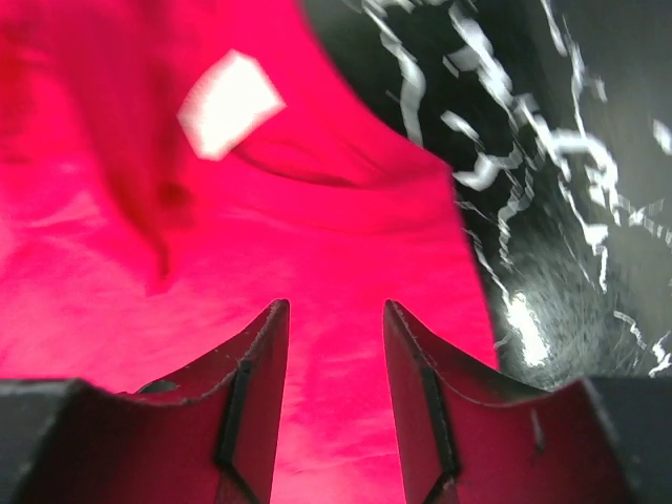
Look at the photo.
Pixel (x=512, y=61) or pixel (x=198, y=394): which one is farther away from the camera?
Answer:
pixel (x=512, y=61)
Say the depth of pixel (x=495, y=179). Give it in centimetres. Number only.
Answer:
16.2
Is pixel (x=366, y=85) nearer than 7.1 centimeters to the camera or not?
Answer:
No
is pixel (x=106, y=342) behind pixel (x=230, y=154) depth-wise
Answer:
Yes
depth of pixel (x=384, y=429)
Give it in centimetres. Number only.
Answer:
21.3
